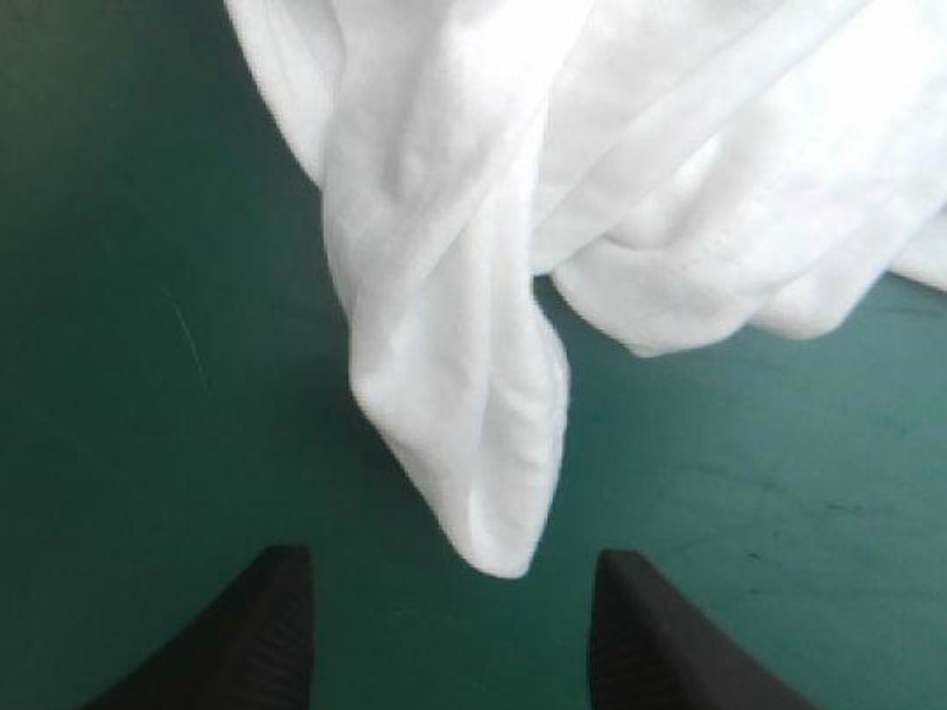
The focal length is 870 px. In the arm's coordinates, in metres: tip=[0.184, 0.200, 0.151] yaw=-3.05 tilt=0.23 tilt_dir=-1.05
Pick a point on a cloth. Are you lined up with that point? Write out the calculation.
Cloth: at (712, 166)
Spot straight below the gripper: (473, 501)
Error right in the image ≈ 0.043 m
Error up in the image ≈ 0.066 m
Image right, in the arm's axes = (cos(yaw), sin(yaw)) = (cos(-3.05), sin(-3.05)) = (-0.996, -0.091)
Image up, in the arm's axes = (-sin(yaw), cos(yaw)) = (0.091, -0.996)
Move = error right × image right + error up × image up = 0.043 × (-0.996, -0.091) + 0.066 × (0.091, -0.996) = (-0.037, -0.070) m
Target = tip + move = (0.184, 0.200) + (-0.037, -0.070) = (0.147, 0.130) m
Length of the move = √((-0.037)² + (-0.070)²) = 0.079 m
Lined up (within 0.02 m)? 0.079 ≥ 0.02, so no
